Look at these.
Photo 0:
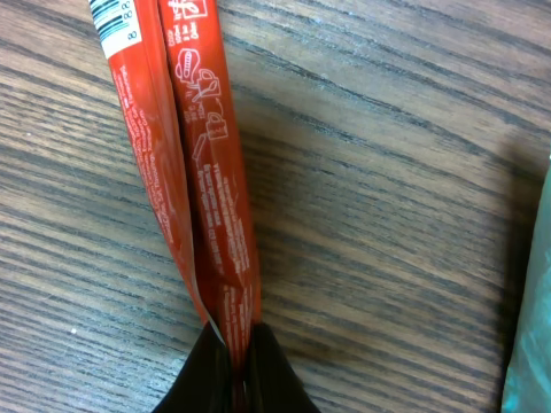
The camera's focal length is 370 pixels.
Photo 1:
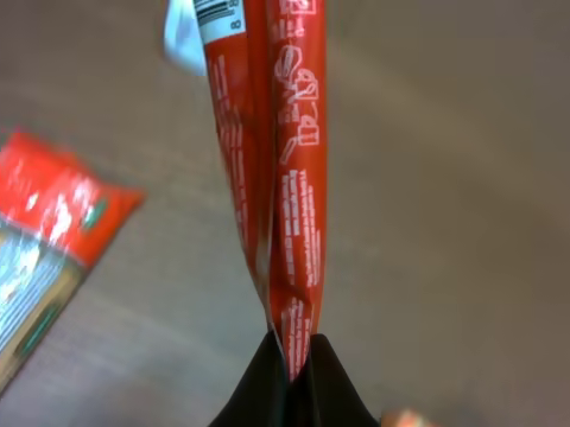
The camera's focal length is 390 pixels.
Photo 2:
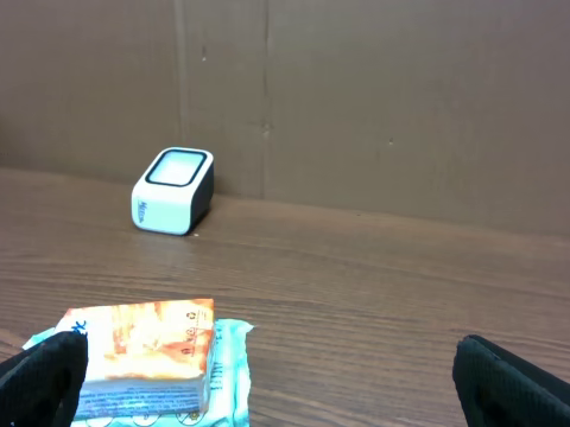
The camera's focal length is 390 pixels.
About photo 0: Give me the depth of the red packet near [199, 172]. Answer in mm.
82
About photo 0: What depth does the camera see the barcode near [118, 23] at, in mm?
76
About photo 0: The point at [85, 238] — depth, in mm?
93
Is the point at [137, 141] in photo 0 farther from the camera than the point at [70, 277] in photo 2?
nope
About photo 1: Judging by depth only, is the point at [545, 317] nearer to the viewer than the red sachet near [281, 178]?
nope
